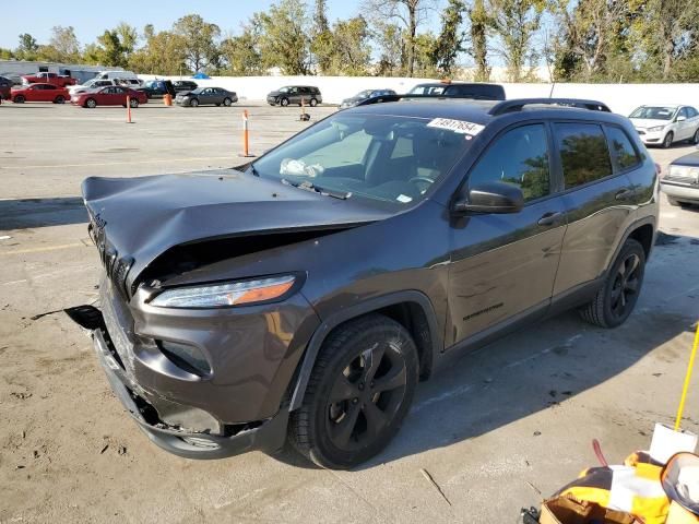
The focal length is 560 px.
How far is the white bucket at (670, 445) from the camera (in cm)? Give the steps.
Opposite edges: (651, 437), (695, 449)
Real size ~ 18.8 cm
Size in pixels = sqrt((695 - 651)**2 + (449 - 437)**2) = 46 px
Depth = focal length * real size / size in pixels = 560 * 18.8 / 46 = 228.9 cm
